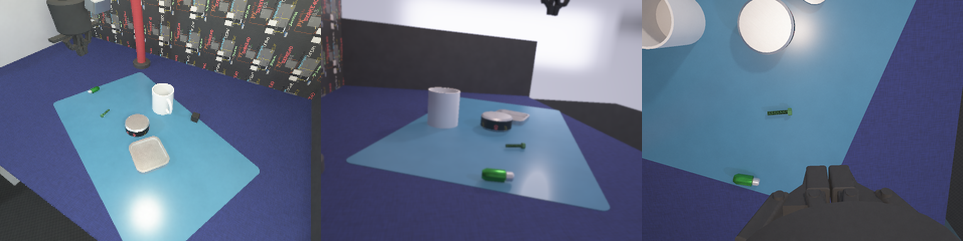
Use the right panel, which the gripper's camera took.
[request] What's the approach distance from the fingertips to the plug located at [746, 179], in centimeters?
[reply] 26.9 centimeters
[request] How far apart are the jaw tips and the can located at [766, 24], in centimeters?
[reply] 27.3 centimeters
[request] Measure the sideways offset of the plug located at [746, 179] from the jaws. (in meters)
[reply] left 0.126 meters
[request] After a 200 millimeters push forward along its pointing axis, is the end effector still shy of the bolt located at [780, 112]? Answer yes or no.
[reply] yes
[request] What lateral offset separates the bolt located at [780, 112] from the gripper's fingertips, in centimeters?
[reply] left 5.5 centimeters
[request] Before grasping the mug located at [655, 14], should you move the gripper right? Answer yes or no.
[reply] no
